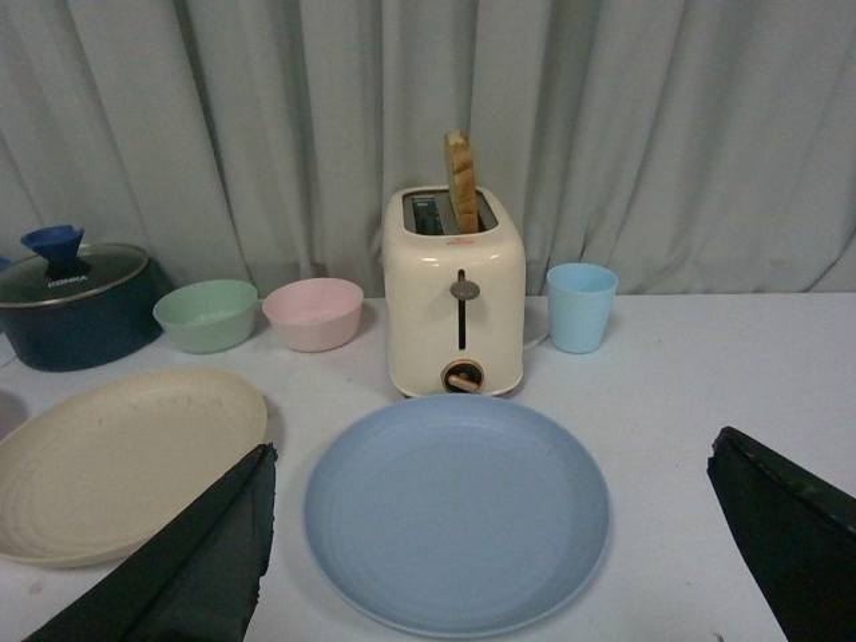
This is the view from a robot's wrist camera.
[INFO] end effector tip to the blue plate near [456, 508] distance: 332 millimeters
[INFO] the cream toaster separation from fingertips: 349 millimeters
